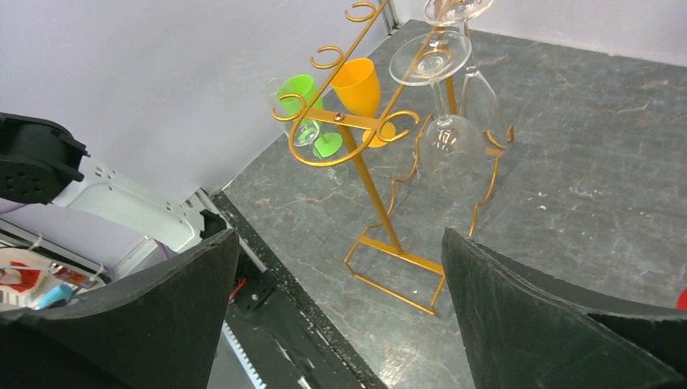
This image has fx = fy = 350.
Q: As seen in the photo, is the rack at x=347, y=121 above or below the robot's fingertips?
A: above
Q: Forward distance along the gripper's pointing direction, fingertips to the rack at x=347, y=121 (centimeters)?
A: 15.7
